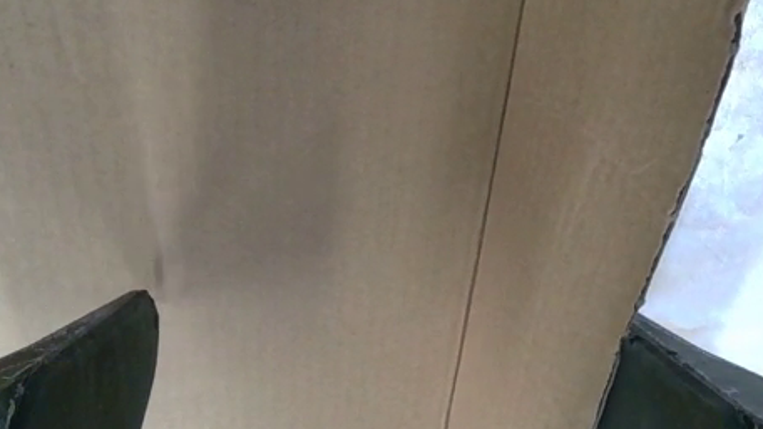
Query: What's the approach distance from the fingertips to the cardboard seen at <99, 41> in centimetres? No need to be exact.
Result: 3 cm.
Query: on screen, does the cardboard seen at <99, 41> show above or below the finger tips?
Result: Above.
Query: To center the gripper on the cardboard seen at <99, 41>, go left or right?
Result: Left.
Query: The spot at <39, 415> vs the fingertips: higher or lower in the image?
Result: Lower.
